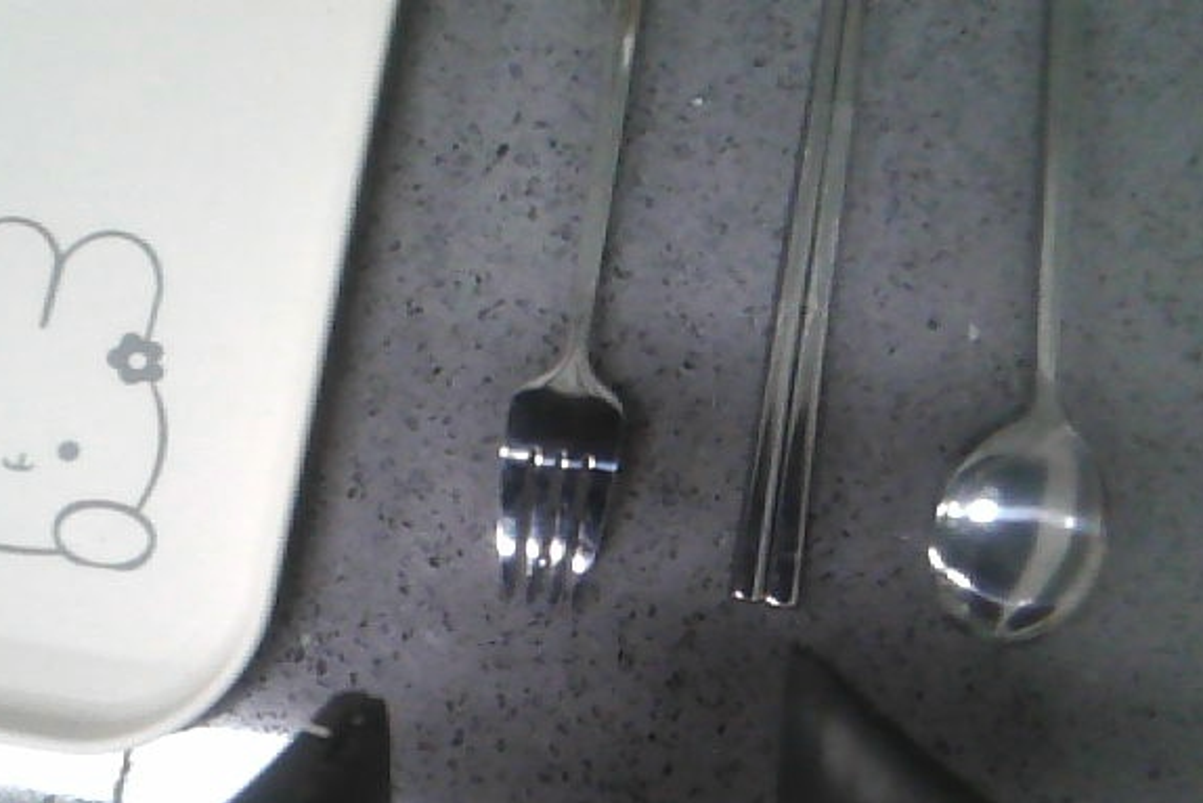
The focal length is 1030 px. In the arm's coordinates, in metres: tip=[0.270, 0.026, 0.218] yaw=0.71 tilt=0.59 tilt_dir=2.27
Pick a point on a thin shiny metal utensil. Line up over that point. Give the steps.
Thin shiny metal utensil: pixel (1019, 529)
Going straight down, the gripper lands at: (596, 745)
Offset right in the picture ≈ 0.090 m
Offset up in the picture ≈ 0.042 m
Picture right, in the arm's axes = (cos(yaw), sin(yaw)) = (cos(0.71), sin(0.71)) = (0.758, 0.652)
Picture up, in the arm's axes = (-sin(yaw), cos(yaw)) = (-0.652, 0.758)
Move = offset right × picture right + offset up × picture up = 0.090 × (0.758, 0.652) + 0.042 × (-0.652, 0.758) = (0.041, 0.091) m
New position = tip + move = (0.270, 0.026) + (0.041, 0.091) = (0.311, 0.117) m
Distance to move = √(0.041² + 0.091²) = 0.100 m
Already lined up (within 0.02 m)? 0.100 ≥ 0.02, so no
